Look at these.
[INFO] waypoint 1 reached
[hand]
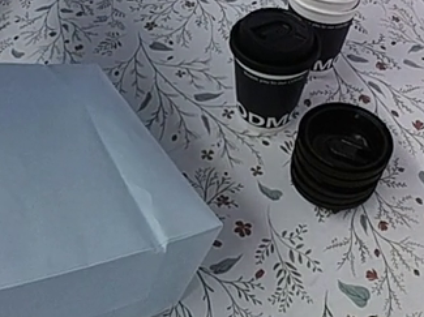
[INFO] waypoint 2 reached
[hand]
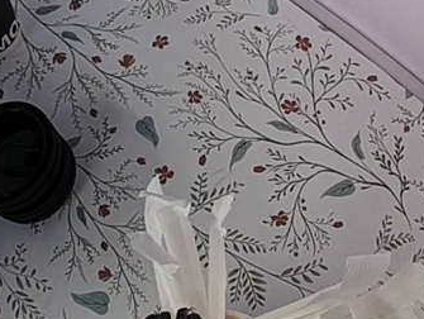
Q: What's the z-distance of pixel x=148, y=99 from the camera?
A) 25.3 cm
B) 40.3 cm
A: B
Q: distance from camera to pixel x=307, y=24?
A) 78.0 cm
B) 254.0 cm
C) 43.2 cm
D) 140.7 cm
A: C
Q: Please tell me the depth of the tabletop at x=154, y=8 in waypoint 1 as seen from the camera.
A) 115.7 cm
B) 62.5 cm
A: B
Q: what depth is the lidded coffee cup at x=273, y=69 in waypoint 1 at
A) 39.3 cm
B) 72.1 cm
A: A
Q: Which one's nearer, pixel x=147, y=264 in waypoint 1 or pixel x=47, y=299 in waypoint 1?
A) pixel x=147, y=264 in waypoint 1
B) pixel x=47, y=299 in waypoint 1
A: B
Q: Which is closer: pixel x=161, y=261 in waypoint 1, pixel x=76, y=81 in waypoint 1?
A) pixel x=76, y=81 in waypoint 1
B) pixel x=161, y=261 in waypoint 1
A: B
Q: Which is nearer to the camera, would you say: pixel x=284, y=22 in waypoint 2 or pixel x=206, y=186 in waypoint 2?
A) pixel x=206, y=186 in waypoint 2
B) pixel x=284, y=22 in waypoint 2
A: A
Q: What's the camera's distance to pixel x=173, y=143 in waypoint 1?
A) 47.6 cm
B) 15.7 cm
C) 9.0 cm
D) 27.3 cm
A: A
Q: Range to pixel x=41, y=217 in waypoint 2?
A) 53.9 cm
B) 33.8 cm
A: B
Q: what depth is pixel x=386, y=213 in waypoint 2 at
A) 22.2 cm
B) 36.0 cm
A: B
